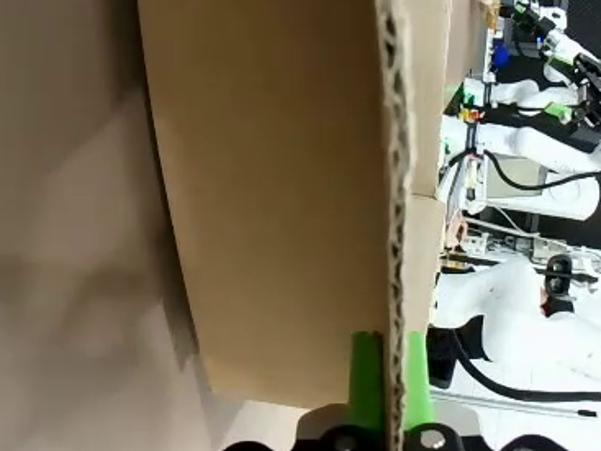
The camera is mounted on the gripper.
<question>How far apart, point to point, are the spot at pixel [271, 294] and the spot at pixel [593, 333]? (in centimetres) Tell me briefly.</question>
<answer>Somewhere around 103.3 centimetres.</answer>
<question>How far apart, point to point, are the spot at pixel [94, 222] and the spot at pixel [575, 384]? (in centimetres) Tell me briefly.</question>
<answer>Somewhere around 114.6 centimetres.</answer>
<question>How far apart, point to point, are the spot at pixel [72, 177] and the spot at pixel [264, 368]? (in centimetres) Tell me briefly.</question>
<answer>Somewhere around 14.5 centimetres.</answer>
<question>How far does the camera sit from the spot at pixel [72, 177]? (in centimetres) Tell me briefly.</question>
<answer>21.1 centimetres or so.</answer>
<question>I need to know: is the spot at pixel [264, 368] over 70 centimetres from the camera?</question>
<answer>No.</answer>
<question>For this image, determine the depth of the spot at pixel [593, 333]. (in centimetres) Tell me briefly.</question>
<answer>109.0 centimetres or so.</answer>
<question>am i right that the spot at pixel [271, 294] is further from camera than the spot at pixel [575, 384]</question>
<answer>No.</answer>
